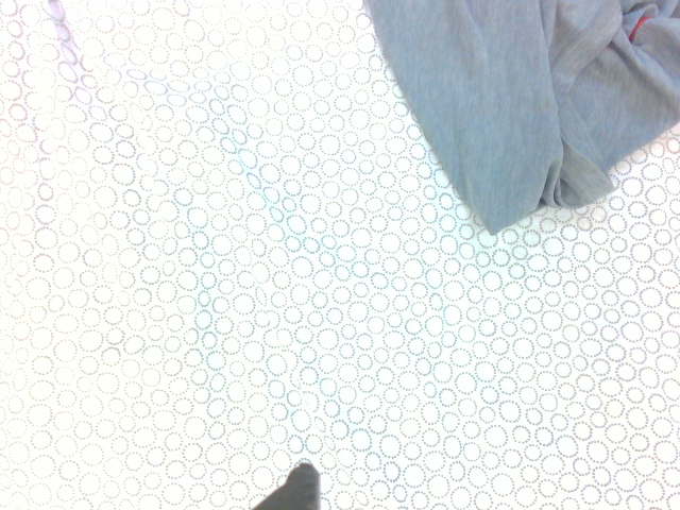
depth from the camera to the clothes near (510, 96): 443 millimetres
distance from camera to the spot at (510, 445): 462 millimetres
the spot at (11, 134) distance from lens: 472 millimetres
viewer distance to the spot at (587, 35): 439 millimetres
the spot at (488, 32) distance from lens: 446 millimetres
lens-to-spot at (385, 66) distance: 462 millimetres
